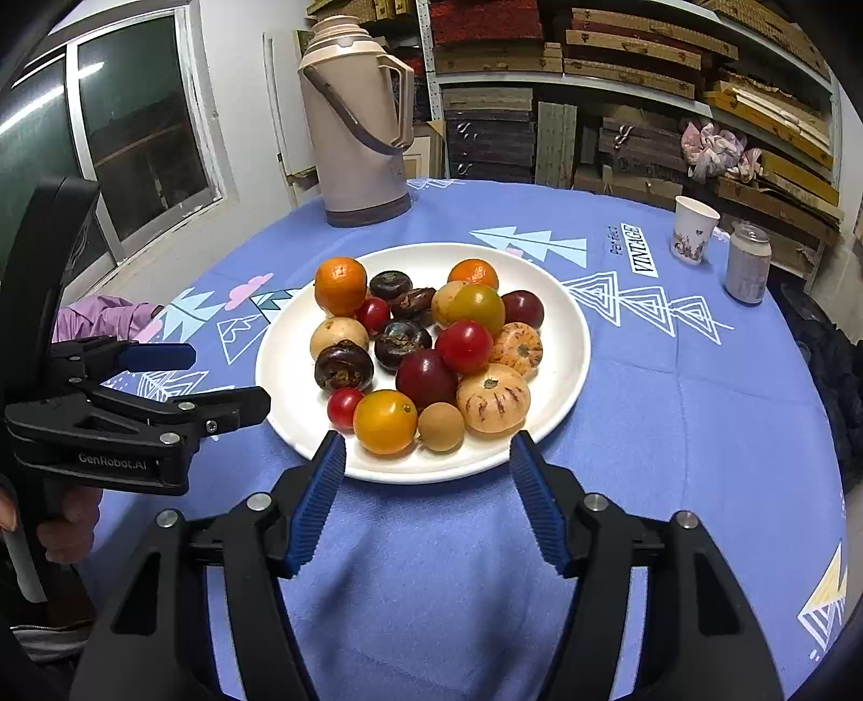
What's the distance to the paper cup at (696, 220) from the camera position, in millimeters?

301 millimeters

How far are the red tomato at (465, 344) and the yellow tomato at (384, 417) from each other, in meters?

0.063 meters

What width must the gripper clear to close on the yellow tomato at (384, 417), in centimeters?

3.7 centimeters

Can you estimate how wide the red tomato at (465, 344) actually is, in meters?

0.032 meters

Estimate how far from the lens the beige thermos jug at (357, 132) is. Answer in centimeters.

39.5 centimeters

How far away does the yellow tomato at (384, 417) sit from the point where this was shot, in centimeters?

17.8 centimeters

